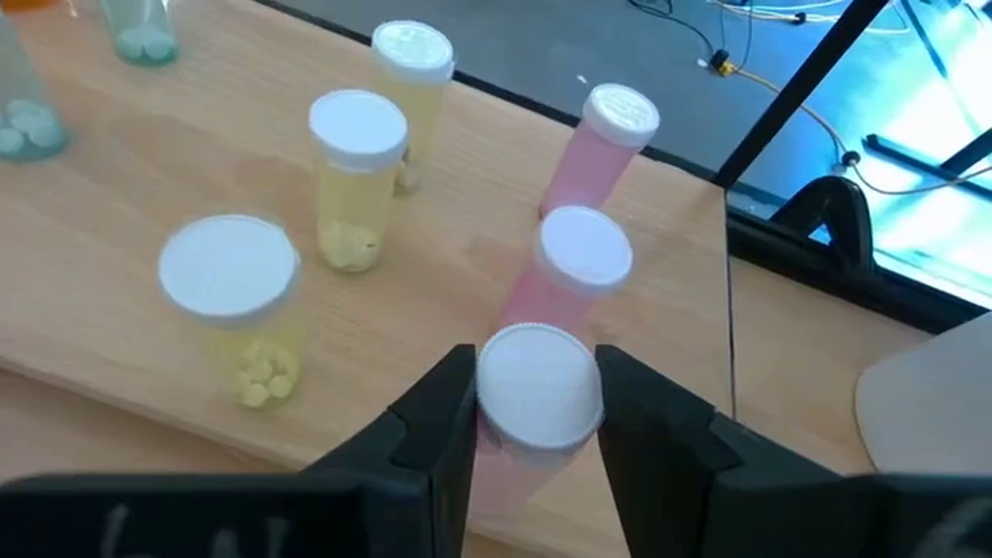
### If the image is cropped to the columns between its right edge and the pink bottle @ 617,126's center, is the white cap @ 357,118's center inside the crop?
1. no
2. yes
1. no

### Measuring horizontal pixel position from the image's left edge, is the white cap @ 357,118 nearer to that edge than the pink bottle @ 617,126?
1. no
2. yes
2. yes

